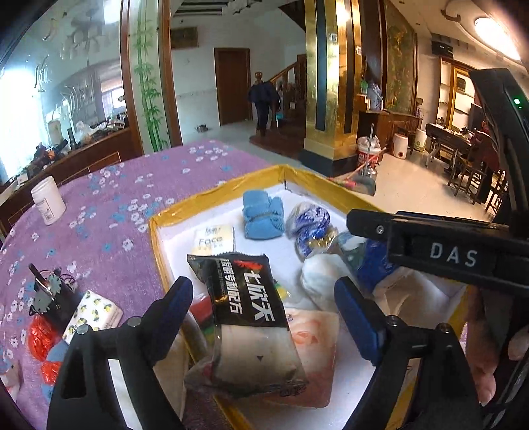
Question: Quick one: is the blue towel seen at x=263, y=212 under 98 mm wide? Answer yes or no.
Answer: Yes

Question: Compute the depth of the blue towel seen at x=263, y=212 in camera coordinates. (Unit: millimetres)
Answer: About 235 mm

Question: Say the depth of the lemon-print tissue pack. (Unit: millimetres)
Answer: About 139 mm

